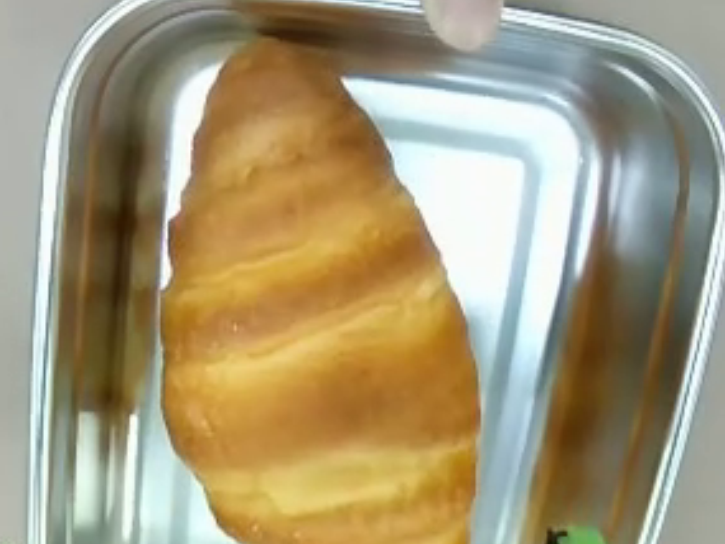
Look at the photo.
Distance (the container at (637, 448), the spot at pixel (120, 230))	12.0cm.
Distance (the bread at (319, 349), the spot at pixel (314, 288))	1.1cm.
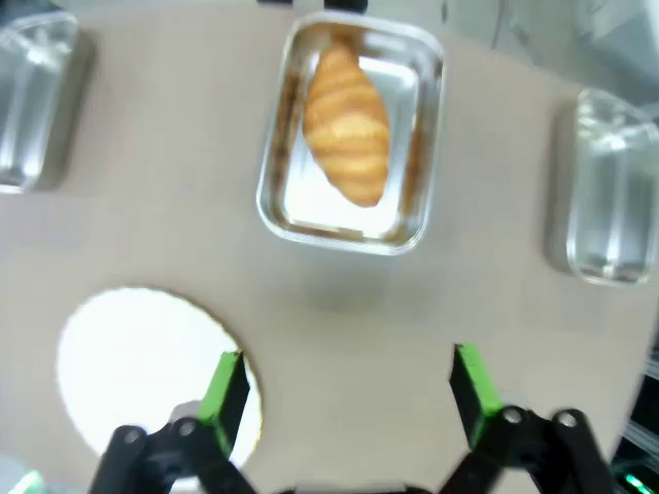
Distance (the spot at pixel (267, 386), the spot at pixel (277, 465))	9.1cm.
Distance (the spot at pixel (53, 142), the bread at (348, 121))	27.0cm.
